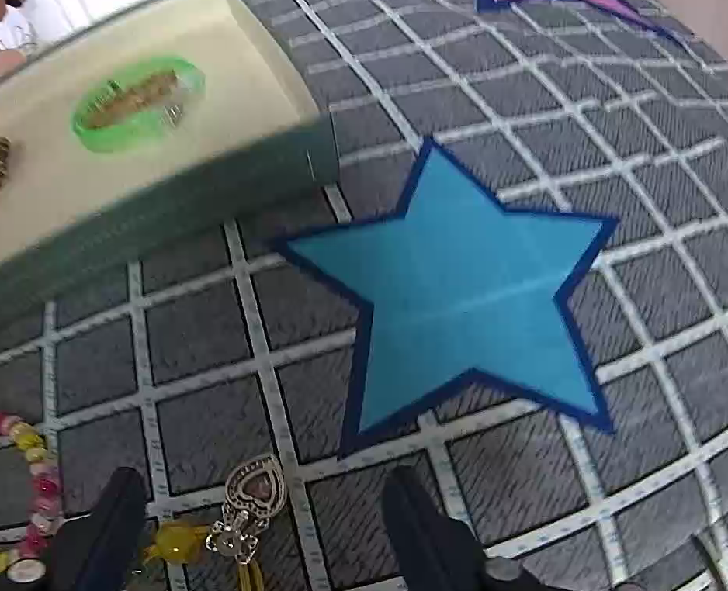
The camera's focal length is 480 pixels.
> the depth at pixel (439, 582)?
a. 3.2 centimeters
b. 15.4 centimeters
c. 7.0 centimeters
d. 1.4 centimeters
c. 7.0 centimeters
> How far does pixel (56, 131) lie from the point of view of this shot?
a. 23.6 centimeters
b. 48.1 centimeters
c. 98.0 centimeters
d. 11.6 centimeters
a. 23.6 centimeters
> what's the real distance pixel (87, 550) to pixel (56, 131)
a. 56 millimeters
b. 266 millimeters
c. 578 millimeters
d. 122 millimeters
b. 266 millimeters
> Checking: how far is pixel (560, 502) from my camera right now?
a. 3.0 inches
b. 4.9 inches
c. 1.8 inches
b. 4.9 inches
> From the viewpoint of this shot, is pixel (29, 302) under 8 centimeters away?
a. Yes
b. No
b. No
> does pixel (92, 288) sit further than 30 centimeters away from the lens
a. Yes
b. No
b. No
